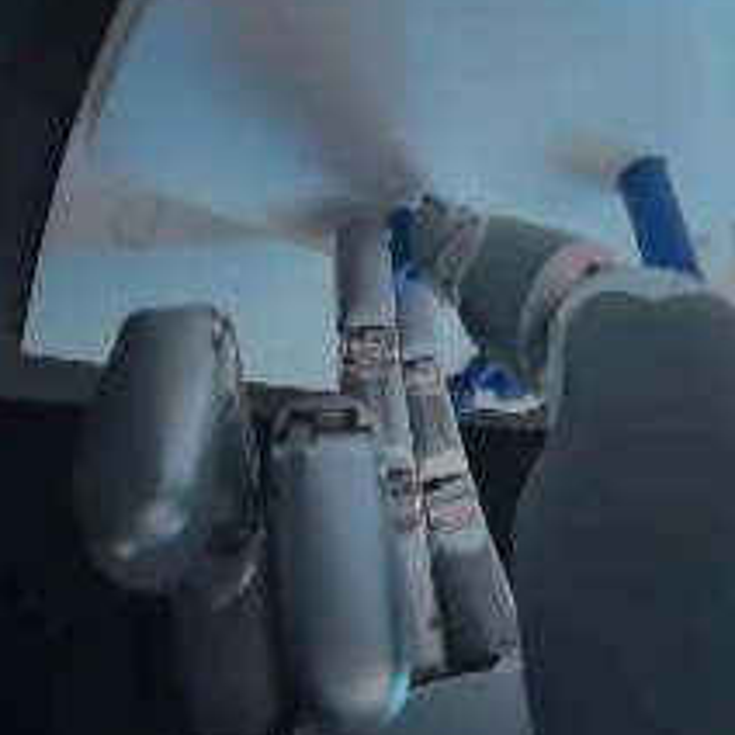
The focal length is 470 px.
> camera to the point at (650,71) distance pls
approx. 96 mm
> Farther one, the point at (261,296) or the point at (473,105)?
the point at (261,296)
> What's the length of the vector from the point at (473,105) to the point at (650,71)?
approx. 48 mm
> What's the distance to the point at (584,185) from the camera position?
approx. 135 mm
> Checking: how far is the point at (383,119) from my camera right now?
approx. 106 mm
> Is the point at (292,317) out past 400 mm from the camera?
no
